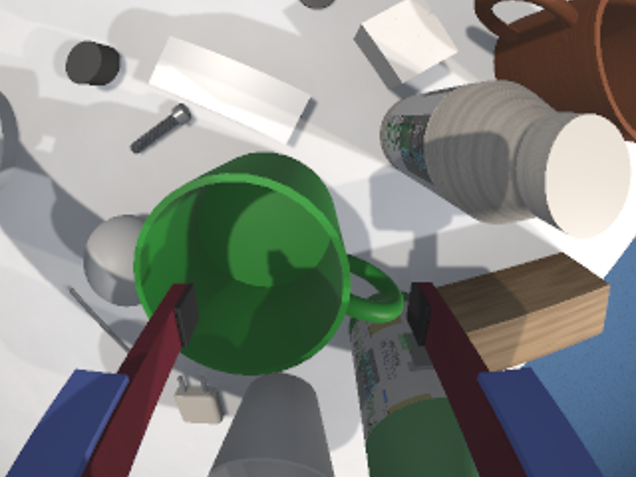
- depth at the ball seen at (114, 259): 17.2 cm.
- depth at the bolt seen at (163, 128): 19.4 cm.
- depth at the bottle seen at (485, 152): 9.1 cm.
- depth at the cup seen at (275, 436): 18.9 cm.
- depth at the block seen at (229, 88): 18.2 cm.
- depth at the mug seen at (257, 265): 22.8 cm.
